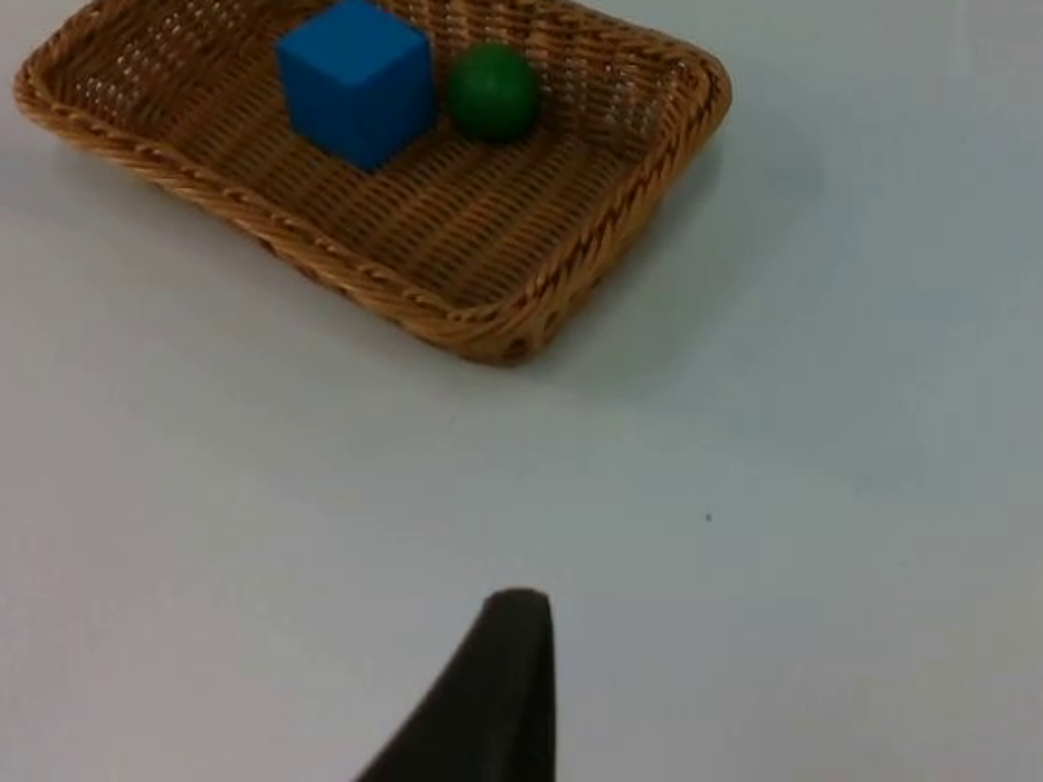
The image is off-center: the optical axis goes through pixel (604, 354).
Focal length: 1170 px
- What is the camera-relative position of the basket weave, in millimetres, with the axes x right, y down, z forward?
= [-59, -50, 528]
- Give the position of the green ball in the camera frame (x right, y down, z forward), in millimetres.
= [-51, -127, 544]
